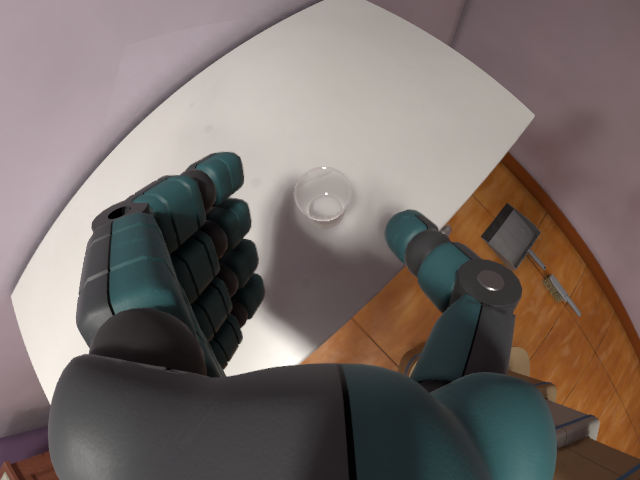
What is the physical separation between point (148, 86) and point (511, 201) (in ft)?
4.69

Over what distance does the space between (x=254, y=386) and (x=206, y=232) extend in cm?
11.4

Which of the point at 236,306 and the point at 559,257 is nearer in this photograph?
the point at 236,306

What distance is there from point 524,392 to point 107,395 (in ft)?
0.23

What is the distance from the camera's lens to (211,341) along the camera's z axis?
0.468ft

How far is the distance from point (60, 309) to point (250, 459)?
0.49 meters

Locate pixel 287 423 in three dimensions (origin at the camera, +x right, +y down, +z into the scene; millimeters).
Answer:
(-3, 19, 26)

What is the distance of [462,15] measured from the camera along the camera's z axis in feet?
2.52

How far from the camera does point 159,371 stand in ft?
0.13

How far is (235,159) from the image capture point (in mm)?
141

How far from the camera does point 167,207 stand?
0.10 meters

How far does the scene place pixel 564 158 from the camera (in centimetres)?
85.0

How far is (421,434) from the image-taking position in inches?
0.96

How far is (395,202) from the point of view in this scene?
30.7cm

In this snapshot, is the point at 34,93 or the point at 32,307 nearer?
the point at 34,93

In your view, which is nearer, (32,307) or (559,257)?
(32,307)

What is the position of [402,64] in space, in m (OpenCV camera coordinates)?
(0.120, -0.256, 0.354)

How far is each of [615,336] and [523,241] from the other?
0.91m

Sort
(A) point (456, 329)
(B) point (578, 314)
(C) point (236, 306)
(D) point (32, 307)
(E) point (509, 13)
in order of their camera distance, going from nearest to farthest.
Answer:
(A) point (456, 329), (C) point (236, 306), (D) point (32, 307), (E) point (509, 13), (B) point (578, 314)

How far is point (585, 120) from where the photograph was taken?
65.2 centimetres

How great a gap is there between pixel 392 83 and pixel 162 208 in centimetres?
35.9

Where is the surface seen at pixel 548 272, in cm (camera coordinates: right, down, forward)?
(108.9, 15.5, 106.3)

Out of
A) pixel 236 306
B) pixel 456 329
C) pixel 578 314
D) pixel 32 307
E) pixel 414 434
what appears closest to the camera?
pixel 414 434
